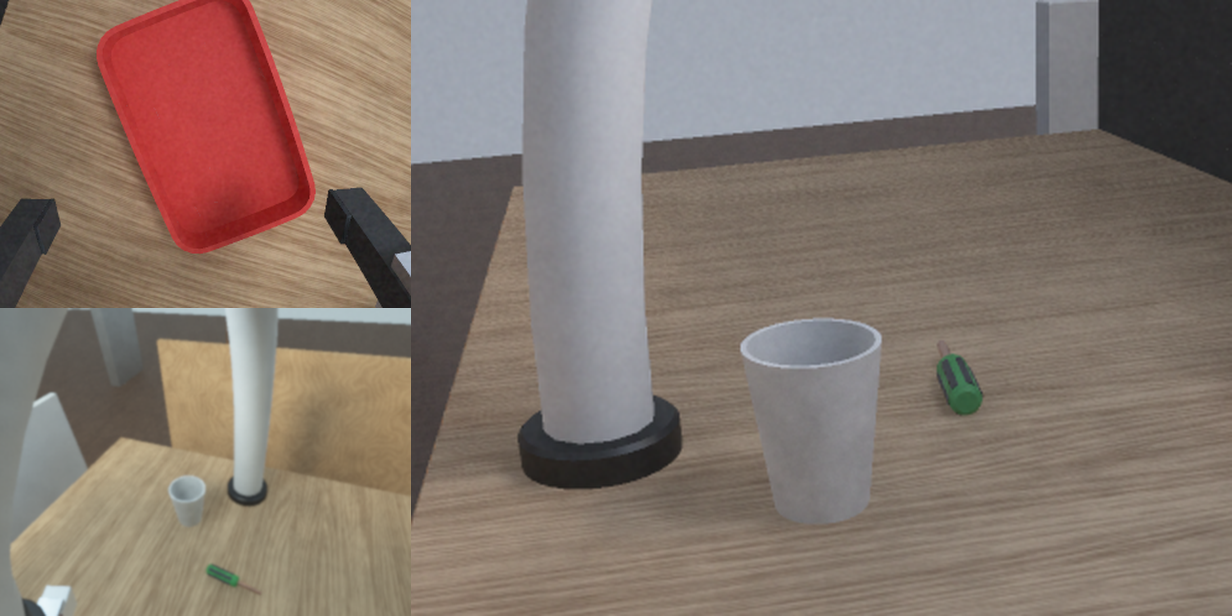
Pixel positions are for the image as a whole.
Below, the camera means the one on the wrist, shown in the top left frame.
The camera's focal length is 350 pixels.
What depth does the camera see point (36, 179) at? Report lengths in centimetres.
25.5 cm.
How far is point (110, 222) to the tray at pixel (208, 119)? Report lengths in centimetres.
11.1 cm.
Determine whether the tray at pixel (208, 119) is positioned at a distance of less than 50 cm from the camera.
Yes.
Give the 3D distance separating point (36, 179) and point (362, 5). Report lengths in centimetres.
29.0 cm.
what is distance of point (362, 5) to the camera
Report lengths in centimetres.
23.7 cm.
